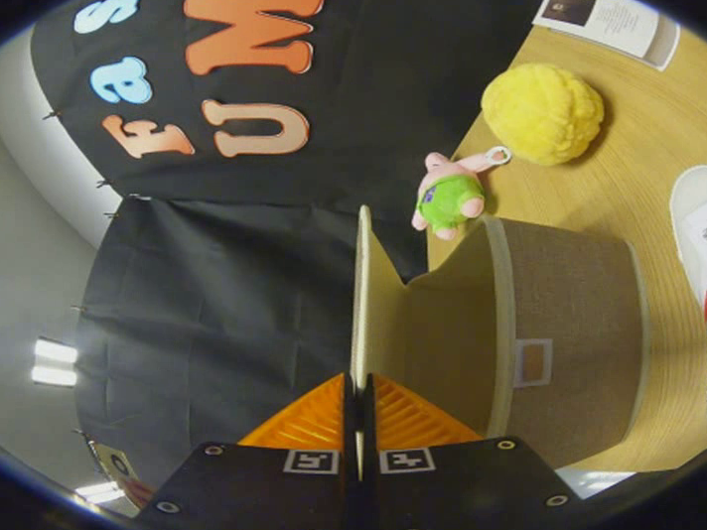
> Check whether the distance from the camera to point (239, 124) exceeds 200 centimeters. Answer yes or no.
no
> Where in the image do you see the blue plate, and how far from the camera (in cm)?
blue plate not visible
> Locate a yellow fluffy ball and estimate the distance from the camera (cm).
(543, 112), 24.1 centimeters
